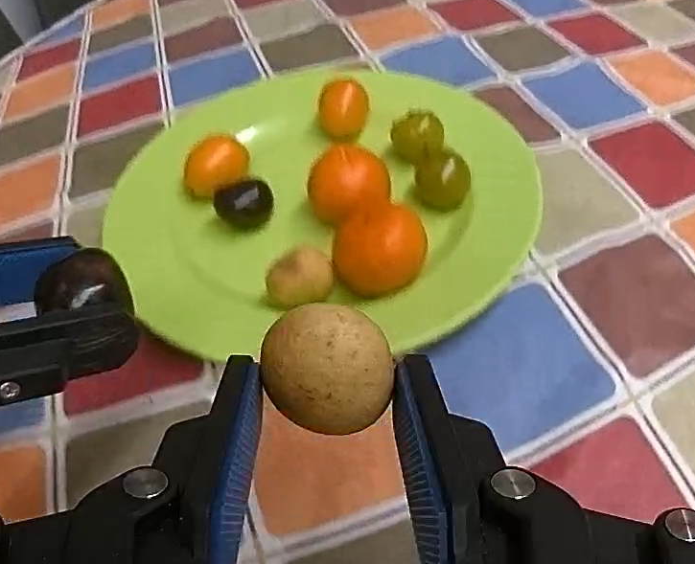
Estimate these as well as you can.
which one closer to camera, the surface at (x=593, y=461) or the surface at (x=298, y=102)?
The surface at (x=593, y=461) is nearer.

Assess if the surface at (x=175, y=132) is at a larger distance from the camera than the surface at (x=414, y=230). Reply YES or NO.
YES

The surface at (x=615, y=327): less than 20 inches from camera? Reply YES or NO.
YES

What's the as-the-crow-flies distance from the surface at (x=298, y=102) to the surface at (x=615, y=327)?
About 8.9 inches, straight-line.

